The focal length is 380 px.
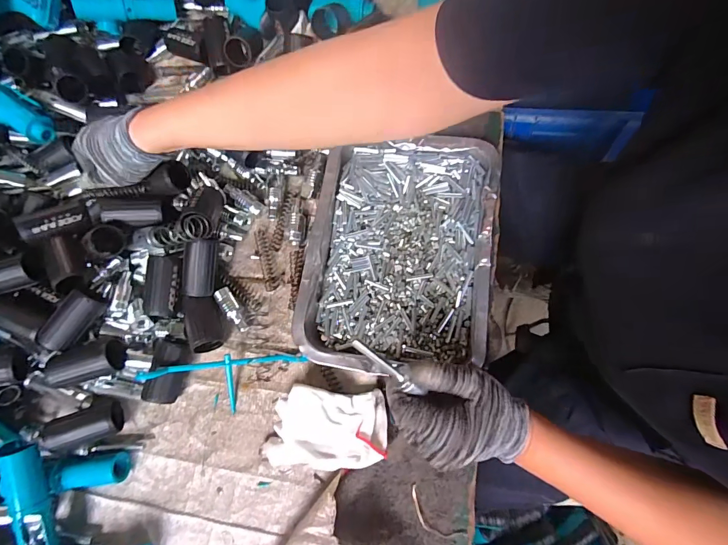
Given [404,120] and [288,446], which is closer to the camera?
[404,120]

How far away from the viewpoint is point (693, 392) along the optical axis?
9.67 inches

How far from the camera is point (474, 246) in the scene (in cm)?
39.2

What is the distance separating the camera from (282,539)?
1.190 feet

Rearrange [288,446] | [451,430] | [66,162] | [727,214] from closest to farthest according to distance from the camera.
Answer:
[727,214] → [451,430] → [288,446] → [66,162]

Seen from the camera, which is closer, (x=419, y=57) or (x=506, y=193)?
(x=419, y=57)

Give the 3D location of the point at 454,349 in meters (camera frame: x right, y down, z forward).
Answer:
(0.088, 0.074, 0.373)

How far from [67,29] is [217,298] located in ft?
1.509

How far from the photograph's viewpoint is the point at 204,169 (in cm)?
47.9

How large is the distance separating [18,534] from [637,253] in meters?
0.614

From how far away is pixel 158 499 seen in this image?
0.392 meters

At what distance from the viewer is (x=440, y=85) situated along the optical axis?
1.005 ft

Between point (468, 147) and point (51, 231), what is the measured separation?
0.453 m

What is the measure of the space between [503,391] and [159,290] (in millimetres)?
343

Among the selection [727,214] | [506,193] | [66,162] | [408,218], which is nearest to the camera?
[727,214]

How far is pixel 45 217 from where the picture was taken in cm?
40.8

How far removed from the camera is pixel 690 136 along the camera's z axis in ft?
0.748

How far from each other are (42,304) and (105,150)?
177 millimetres

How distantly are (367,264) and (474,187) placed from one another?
0.138 meters

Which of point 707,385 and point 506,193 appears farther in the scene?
point 506,193

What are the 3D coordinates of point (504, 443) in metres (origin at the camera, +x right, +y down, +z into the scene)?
(0.117, 0.142, 0.319)

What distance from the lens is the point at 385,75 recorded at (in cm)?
30.6

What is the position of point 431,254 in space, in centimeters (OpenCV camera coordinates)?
(7.2, -1.9, 40.8)
